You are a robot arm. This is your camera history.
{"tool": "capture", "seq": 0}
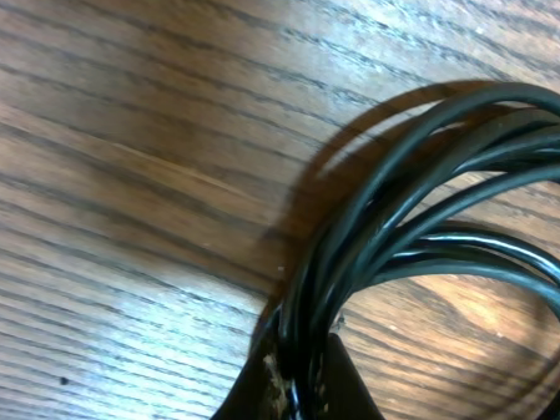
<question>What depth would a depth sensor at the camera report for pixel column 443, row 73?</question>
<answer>0.087 m</answer>
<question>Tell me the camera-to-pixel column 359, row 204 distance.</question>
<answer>0.091 m</answer>
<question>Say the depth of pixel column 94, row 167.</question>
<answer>0.088 m</answer>
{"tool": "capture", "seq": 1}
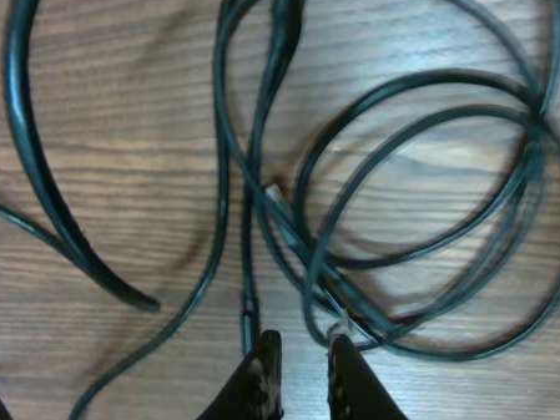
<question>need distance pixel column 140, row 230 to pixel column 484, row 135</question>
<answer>0.165 m</answer>
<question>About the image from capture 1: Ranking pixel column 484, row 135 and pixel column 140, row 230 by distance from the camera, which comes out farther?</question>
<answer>pixel column 140, row 230</answer>
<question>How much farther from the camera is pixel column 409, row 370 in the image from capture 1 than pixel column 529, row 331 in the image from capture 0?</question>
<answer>0.082 m</answer>
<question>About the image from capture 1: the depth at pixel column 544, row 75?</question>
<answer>0.165 m</answer>
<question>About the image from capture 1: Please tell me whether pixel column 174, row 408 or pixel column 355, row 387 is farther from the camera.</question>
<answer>pixel column 174, row 408</answer>
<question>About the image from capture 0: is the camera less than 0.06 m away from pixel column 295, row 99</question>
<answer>no</answer>
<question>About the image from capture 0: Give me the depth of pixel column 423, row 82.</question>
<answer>0.088 m</answer>
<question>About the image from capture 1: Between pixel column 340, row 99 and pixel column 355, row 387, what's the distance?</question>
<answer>0.136 m</answer>
